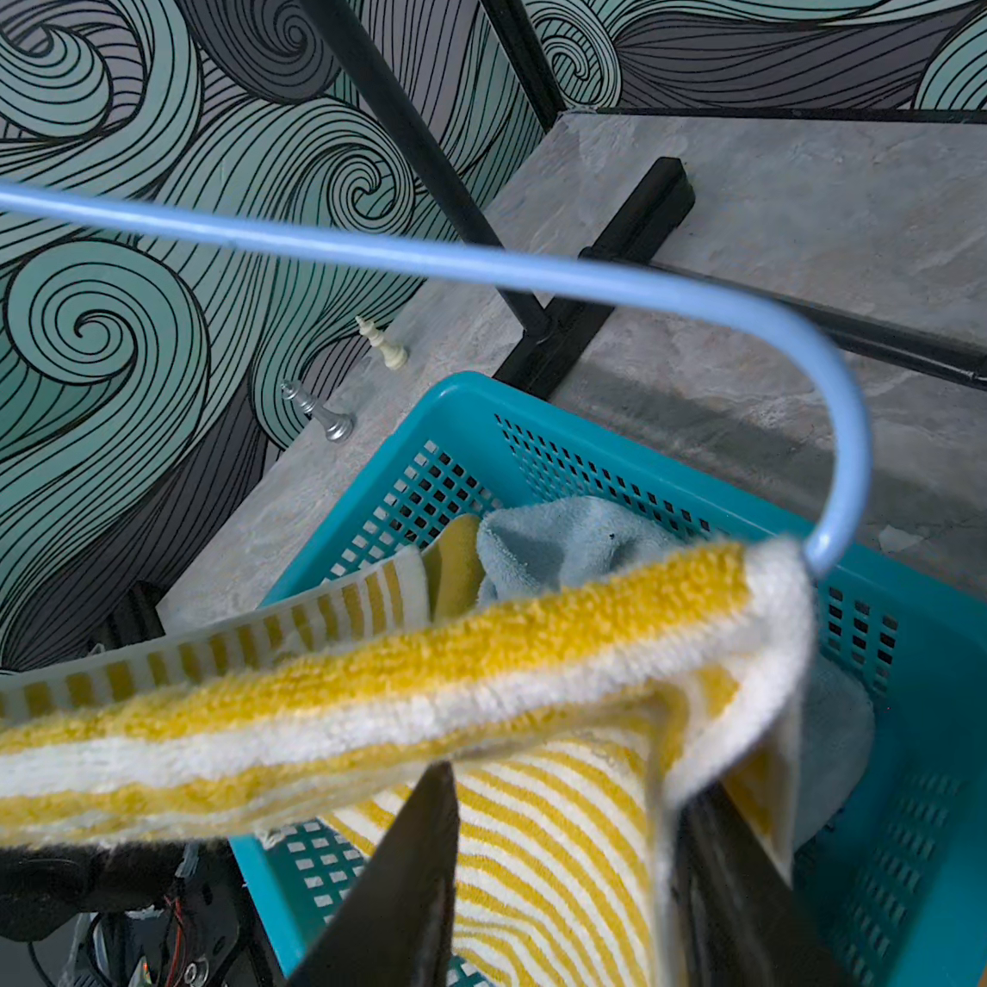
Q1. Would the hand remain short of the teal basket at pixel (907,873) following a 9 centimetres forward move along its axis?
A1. nope

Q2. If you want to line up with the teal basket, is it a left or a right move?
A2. right

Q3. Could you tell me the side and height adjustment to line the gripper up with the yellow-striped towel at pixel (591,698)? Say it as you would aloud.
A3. right zero centimetres, up two centimetres

